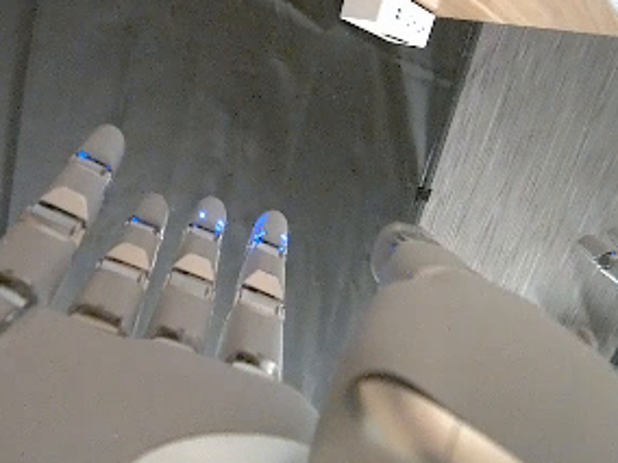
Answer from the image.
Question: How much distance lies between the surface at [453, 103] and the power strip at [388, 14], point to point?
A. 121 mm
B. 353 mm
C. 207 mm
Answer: B. 353 mm

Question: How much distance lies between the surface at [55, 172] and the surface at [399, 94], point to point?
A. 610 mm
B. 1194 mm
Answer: A. 610 mm

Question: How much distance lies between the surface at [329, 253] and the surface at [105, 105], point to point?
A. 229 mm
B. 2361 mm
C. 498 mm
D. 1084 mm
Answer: C. 498 mm

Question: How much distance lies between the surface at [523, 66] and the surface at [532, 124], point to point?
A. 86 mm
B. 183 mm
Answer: B. 183 mm

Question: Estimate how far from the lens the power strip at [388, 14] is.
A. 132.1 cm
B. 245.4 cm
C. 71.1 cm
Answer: C. 71.1 cm

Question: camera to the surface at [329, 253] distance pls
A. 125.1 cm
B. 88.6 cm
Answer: B. 88.6 cm

